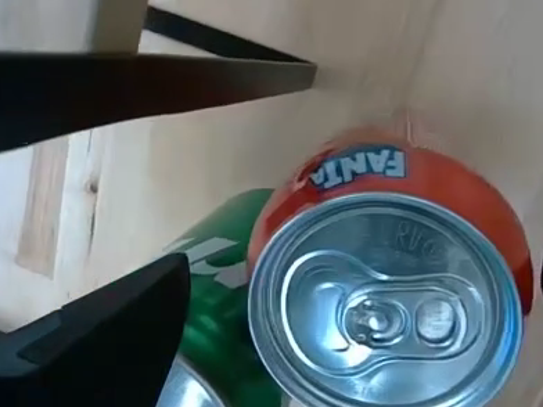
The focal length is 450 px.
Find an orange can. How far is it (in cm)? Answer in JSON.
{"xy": [388, 296], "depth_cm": 8.4}
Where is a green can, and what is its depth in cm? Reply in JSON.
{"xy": [212, 308], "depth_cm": 10.8}
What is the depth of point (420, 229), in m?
0.081
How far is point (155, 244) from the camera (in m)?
0.234
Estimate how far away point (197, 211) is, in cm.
22.3
